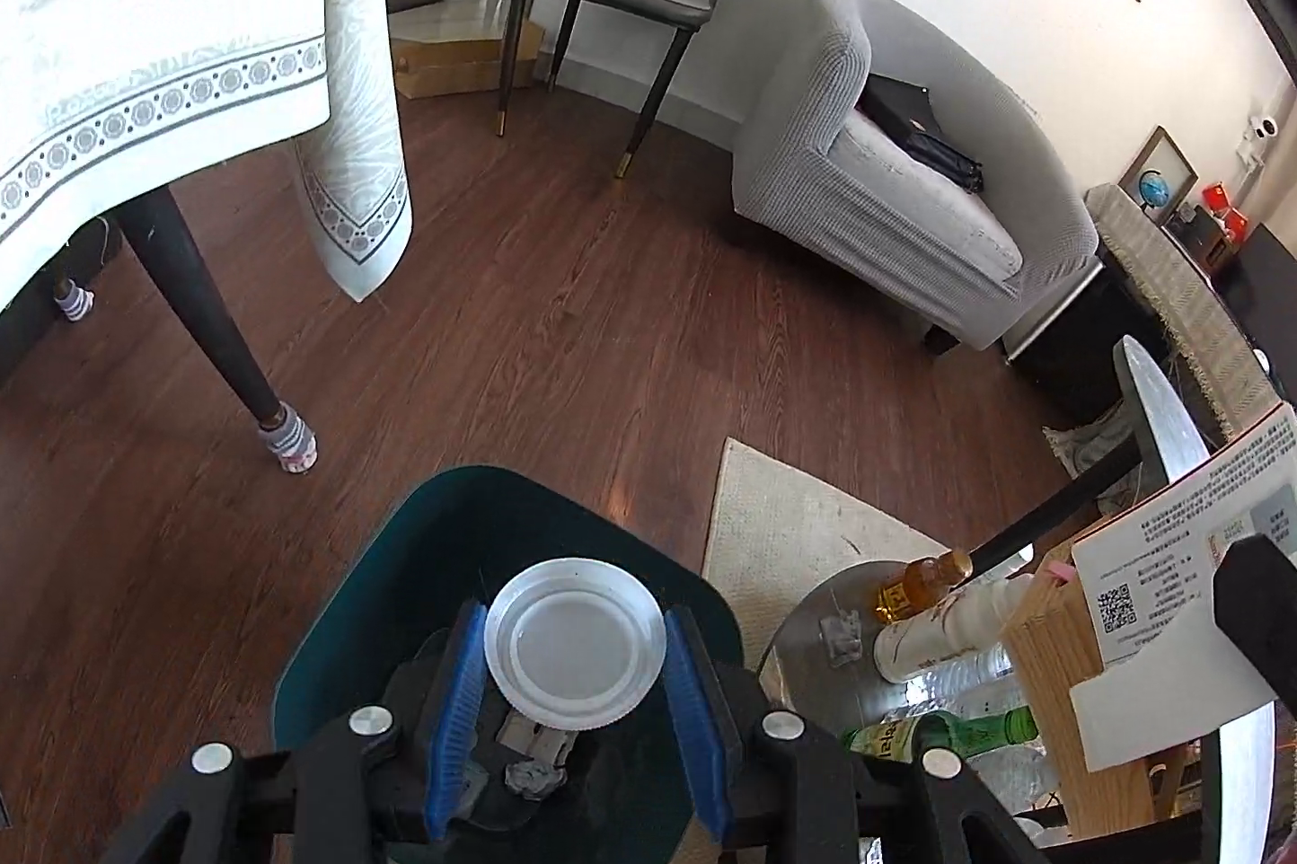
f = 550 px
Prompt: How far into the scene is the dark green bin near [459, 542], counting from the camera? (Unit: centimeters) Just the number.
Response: 38.9

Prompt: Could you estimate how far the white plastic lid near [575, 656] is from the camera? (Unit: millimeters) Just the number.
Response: 120

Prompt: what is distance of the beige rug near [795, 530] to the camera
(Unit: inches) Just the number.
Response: 28.3

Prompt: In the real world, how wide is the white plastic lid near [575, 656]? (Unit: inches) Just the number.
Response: 1.6

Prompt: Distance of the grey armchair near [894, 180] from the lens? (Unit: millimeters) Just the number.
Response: 747

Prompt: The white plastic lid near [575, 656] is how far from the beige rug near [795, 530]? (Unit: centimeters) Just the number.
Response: 67.4

